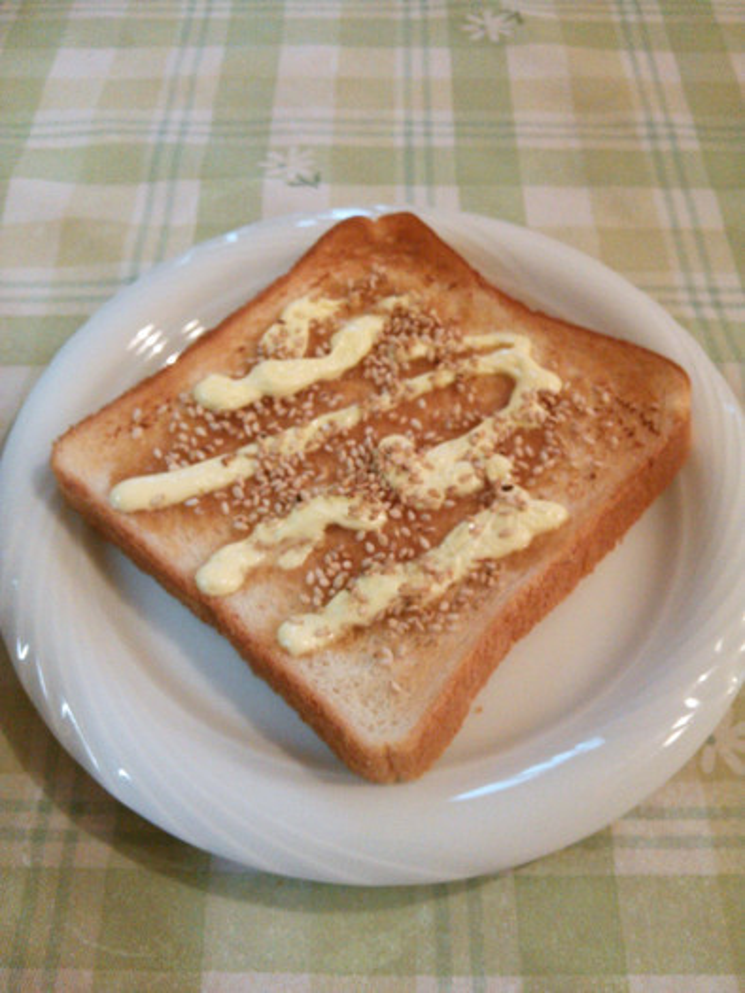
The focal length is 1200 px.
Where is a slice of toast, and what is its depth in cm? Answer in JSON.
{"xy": [382, 481], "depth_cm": 28.7}
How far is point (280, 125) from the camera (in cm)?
40.2
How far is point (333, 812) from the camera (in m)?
0.250
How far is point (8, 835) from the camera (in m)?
0.268
